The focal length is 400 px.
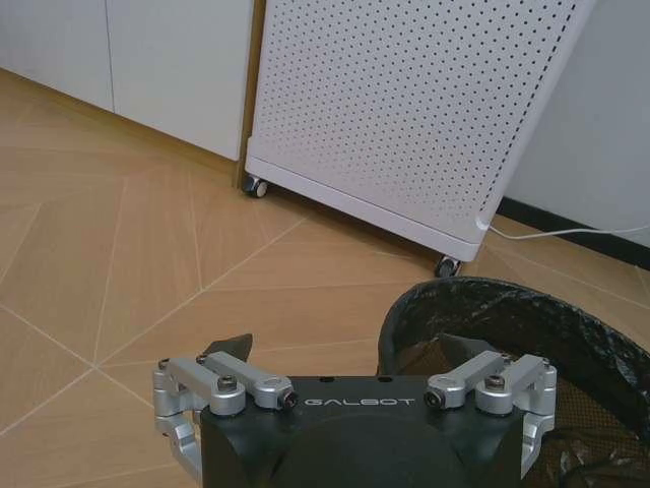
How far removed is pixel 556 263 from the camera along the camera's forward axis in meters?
1.002

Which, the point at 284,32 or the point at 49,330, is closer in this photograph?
the point at 49,330

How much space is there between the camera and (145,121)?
100.5 cm

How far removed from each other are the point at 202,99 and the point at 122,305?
53.0cm

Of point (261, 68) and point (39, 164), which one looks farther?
point (39, 164)

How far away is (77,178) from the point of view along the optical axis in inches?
34.56

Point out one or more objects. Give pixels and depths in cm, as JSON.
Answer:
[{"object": "tall white perforated cabinet", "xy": [406, 113], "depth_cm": 73.1}]

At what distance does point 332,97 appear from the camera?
0.781 metres

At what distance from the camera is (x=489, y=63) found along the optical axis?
0.641 meters

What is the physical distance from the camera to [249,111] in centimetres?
88.1

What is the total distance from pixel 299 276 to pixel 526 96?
0.488 metres

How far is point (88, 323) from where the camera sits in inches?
21.67

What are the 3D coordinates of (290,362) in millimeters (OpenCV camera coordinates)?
(-49, 160, 570)

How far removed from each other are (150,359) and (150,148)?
0.727 meters

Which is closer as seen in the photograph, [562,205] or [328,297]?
[328,297]

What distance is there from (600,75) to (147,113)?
1.114 m

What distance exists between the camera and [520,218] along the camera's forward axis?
1.165 metres

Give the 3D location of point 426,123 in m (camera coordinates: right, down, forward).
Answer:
(0.182, -0.229, 0.724)
